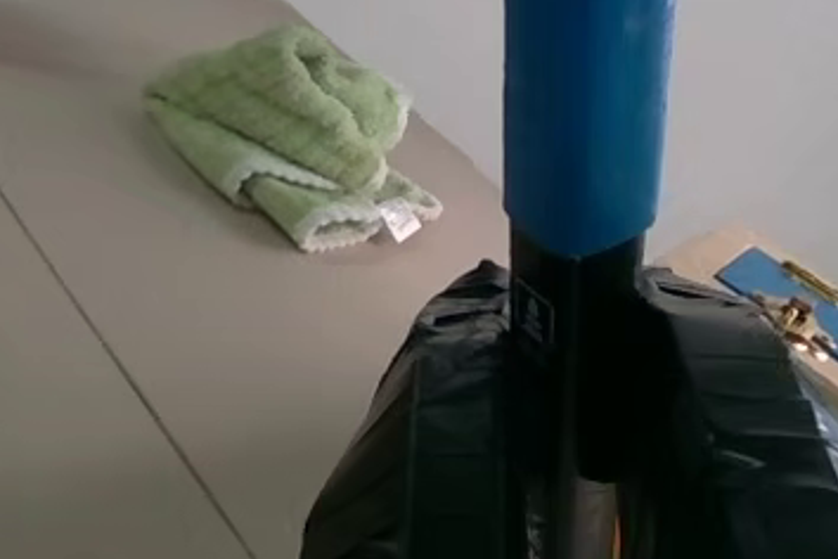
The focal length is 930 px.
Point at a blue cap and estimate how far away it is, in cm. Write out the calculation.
Location: (592, 20)
Edges: (505, 9), (675, 9)
Size in the image = 675 - 505 = 170 px
Real size ~ 1.3 cm
Distance = focal length * real size / size in the image = 930 * 1.3 / 170 = 7.1 cm
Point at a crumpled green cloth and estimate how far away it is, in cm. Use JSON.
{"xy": [294, 138], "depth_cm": 46.3}
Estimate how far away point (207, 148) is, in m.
0.458
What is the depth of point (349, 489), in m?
0.068
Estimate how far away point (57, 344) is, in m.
0.313
